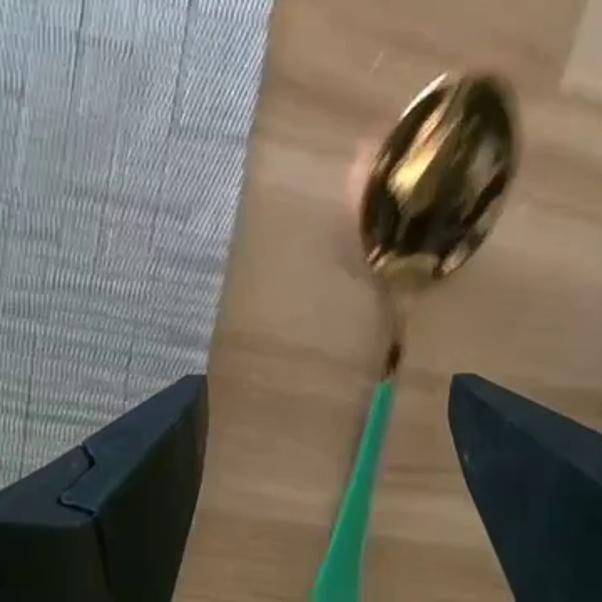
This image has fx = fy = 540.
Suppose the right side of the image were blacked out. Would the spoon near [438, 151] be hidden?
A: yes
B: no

A

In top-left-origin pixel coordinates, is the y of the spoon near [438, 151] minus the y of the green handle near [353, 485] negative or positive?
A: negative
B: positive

A

